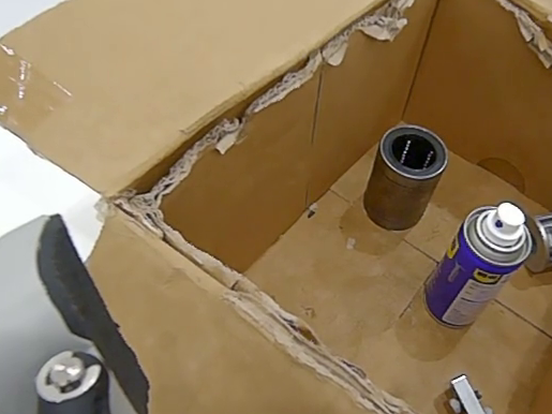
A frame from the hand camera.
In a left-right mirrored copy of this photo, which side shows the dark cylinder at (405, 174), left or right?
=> Left
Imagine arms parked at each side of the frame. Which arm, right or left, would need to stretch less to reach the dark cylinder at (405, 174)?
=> Right
